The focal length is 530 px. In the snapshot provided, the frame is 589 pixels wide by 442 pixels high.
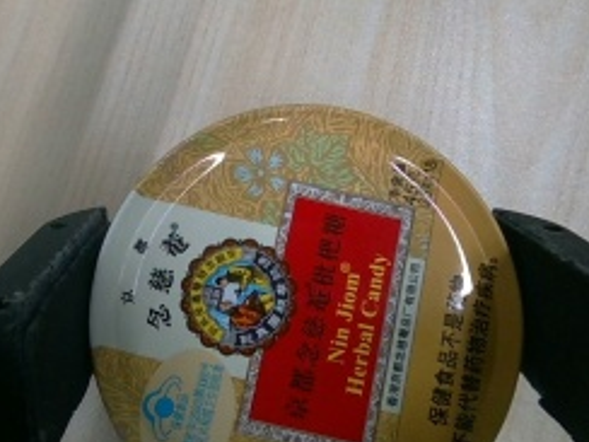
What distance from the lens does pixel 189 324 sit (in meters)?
0.077

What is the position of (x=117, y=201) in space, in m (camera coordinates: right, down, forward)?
(-0.038, -0.004, 0.110)

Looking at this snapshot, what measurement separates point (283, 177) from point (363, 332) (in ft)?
0.084

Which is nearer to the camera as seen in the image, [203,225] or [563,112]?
[203,225]

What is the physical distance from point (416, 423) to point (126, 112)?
8.4 centimetres

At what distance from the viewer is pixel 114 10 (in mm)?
116

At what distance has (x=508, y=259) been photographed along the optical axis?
3.27 inches

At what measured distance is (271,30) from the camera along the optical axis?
0.120 metres

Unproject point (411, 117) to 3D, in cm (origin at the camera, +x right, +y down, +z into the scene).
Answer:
(2.6, -2.3, 12.0)

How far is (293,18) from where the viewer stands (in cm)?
12.1

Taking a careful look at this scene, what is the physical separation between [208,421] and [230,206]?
0.032m

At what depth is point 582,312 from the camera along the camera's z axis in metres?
0.077

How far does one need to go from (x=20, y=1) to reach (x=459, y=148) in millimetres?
106

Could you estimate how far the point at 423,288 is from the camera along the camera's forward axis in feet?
0.260

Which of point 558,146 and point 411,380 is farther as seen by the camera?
point 558,146

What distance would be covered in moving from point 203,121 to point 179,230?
0.043 metres

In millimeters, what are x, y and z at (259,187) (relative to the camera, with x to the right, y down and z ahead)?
(-5, -5, 79)

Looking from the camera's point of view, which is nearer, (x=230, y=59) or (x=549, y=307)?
(x=549, y=307)

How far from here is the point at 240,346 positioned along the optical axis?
7.7cm

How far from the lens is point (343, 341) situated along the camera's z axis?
78mm

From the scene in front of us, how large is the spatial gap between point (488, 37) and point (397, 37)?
22mm
